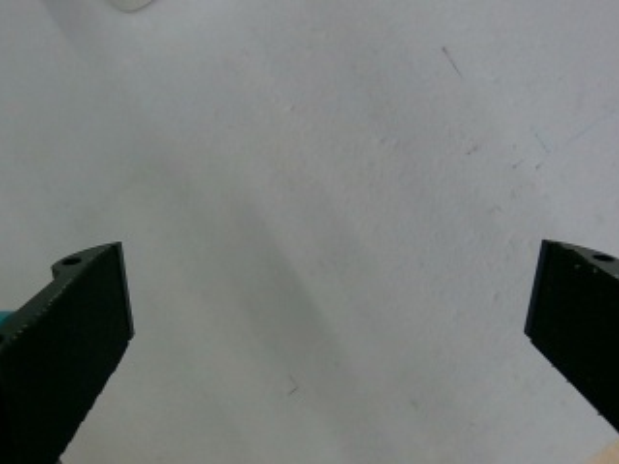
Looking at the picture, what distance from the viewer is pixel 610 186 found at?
0.627 feet

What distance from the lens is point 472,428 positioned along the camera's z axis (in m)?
0.186

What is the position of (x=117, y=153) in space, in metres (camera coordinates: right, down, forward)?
(-0.081, -0.033, 0.172)

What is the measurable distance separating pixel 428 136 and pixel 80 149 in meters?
0.148

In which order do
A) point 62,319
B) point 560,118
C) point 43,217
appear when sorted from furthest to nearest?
1. point 560,118
2. point 43,217
3. point 62,319

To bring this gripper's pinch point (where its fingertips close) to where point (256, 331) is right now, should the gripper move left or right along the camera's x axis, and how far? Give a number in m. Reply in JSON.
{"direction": "left", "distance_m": 0.024}

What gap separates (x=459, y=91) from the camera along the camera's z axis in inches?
7.30

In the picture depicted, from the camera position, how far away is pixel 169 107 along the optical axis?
17.4cm

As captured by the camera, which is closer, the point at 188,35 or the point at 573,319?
the point at 573,319

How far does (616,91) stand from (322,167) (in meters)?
0.133

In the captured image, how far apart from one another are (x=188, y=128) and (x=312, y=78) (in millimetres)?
57

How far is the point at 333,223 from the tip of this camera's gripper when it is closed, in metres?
0.069

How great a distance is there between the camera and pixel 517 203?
0.616 ft

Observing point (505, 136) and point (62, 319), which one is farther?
point (505, 136)

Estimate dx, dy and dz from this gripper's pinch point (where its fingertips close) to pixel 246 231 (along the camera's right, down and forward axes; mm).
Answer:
(-28, -7, 65)

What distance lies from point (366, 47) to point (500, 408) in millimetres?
166

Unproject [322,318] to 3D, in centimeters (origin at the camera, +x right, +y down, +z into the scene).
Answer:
(0.5, 3.7, 18.0)

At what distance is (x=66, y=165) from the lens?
170mm

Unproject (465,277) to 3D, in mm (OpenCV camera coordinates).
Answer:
(67, 20, 186)

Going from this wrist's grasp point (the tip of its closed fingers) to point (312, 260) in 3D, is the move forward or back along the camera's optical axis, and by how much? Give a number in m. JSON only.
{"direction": "forward", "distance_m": 0.067}

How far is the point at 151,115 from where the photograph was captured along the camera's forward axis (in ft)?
0.569

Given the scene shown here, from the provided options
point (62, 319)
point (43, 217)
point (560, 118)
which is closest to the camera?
point (62, 319)

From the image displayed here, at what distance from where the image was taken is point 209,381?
0.176 m

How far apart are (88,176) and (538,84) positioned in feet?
0.649

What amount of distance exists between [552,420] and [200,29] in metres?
0.227

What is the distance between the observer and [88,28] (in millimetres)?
171
